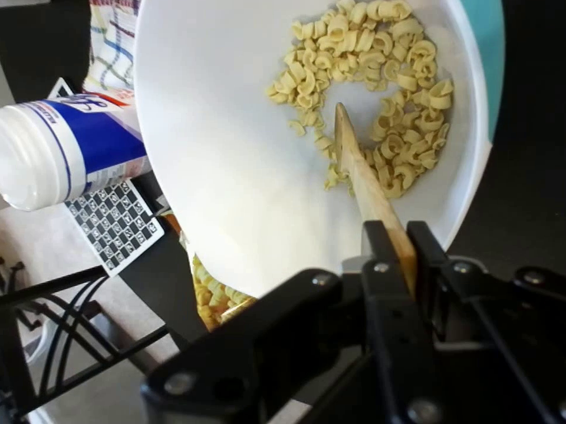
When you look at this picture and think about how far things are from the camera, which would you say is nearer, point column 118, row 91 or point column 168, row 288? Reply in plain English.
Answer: Weighing point column 118, row 91 against point column 168, row 288 for camera distance, the nearer is point column 118, row 91.
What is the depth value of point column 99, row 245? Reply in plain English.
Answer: The estimated depth of point column 99, row 245 from the camera is 0.809 m.
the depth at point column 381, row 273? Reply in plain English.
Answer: Point column 381, row 273 sits 0.122 m from the camera.
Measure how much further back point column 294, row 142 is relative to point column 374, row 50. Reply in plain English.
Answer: Along the optical axis, point column 294, row 142 is offset behind point column 374, row 50 by 0.079 m.
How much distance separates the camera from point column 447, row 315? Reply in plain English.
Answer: Point column 447, row 315 sits 0.121 m from the camera.
